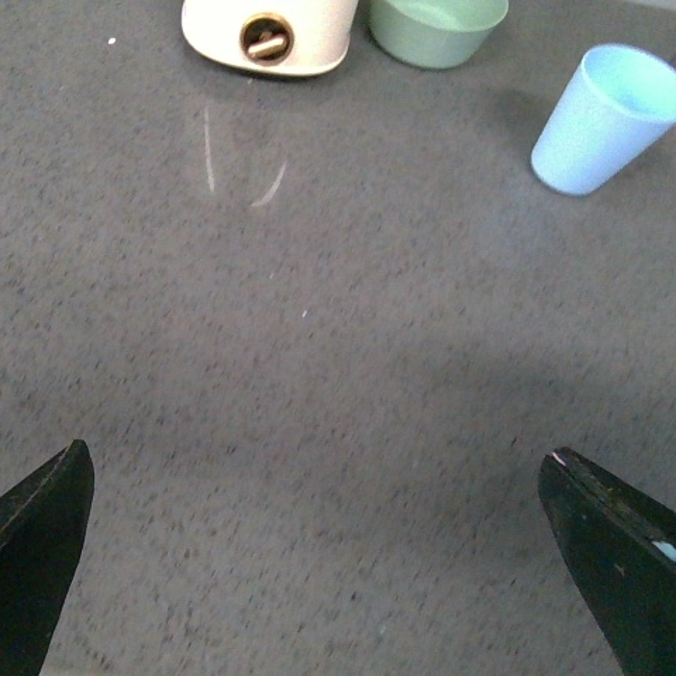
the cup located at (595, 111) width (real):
7.0 cm
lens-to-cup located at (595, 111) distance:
36.9 cm
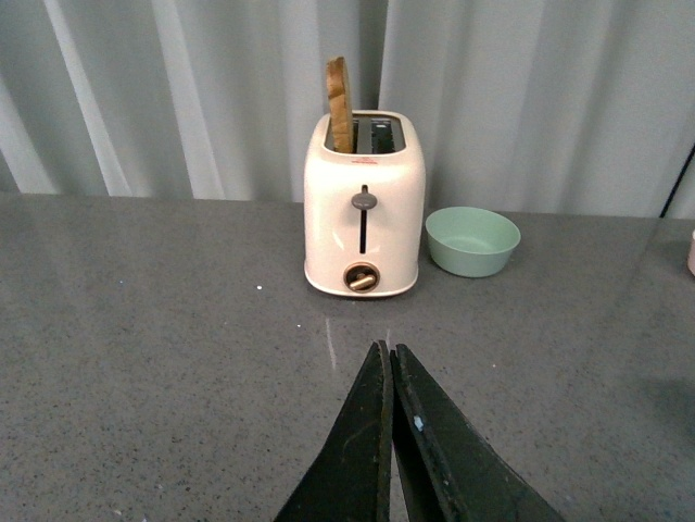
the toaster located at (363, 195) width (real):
12.2 cm
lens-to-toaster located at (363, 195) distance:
40.4 cm
